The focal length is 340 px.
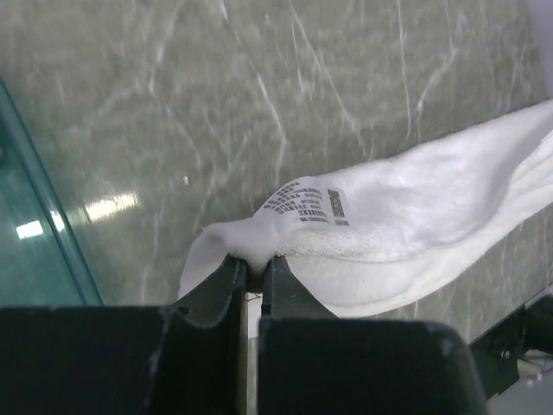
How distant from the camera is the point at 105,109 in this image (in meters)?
0.385

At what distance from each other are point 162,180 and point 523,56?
75.0 cm

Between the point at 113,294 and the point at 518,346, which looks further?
the point at 518,346

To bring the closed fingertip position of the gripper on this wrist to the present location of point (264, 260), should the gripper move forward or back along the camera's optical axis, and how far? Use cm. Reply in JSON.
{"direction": "back", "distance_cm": 2.9}

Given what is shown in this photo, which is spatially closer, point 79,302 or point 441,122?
point 79,302

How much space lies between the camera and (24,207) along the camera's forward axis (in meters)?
0.353

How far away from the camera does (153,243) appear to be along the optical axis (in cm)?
40.3

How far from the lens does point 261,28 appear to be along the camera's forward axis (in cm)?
46.1

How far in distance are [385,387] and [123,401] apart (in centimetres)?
2.3

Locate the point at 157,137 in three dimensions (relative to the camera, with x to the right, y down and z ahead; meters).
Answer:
(-0.142, -0.088, 0.407)

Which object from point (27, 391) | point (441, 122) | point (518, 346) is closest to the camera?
point (27, 391)

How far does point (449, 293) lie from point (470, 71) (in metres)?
0.408

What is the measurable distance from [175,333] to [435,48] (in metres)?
0.690

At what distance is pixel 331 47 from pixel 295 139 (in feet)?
0.513

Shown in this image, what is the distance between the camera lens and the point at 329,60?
0.502 metres

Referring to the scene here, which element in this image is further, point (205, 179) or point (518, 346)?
point (518, 346)

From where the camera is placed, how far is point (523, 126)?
0.366 meters

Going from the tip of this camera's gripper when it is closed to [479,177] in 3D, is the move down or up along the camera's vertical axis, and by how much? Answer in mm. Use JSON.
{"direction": "up", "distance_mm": 52}

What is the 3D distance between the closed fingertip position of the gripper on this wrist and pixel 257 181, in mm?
311

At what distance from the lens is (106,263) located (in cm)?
38.3

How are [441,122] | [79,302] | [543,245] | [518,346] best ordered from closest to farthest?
[79,302], [441,122], [518,346], [543,245]

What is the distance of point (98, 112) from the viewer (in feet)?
1.255

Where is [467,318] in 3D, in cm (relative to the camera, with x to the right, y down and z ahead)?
(34.7, 19.7, 60.5)

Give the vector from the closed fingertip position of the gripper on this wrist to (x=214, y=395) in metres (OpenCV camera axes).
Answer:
(-0.004, 0.013, -0.095)

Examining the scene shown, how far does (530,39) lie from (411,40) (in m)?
0.330

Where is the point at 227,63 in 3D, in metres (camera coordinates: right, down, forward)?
(-0.062, -0.192, 0.442)

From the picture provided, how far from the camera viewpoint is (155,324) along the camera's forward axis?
0.033m
